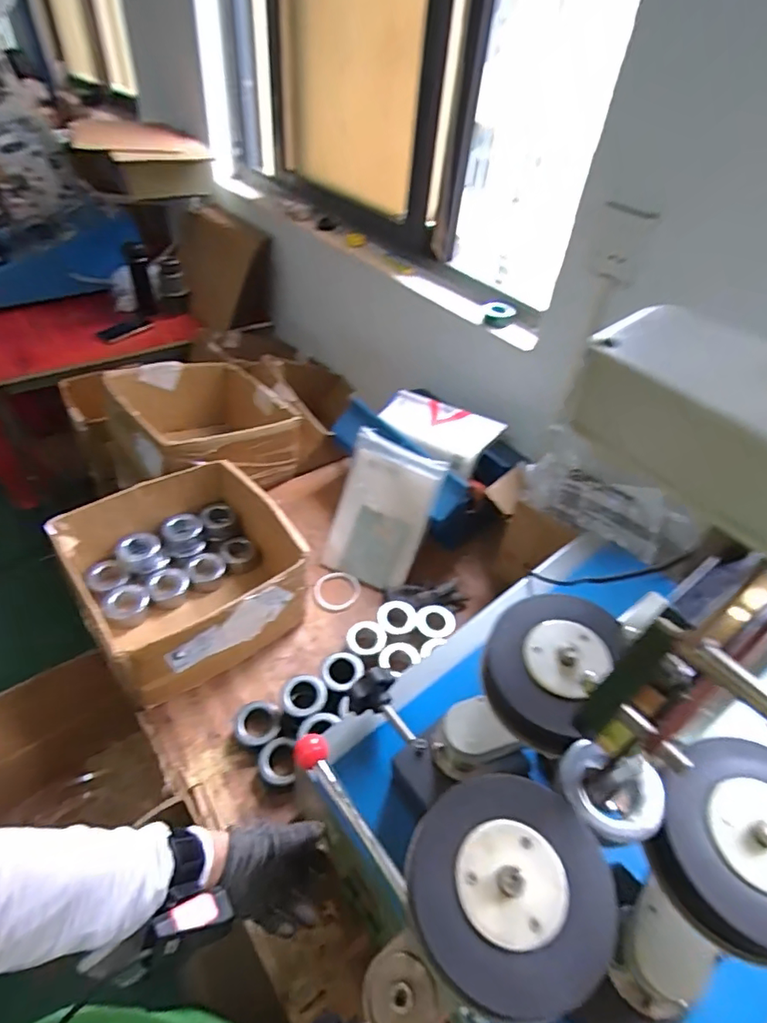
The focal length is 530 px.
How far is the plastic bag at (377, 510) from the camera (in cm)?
103.2
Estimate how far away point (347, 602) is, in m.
1.02
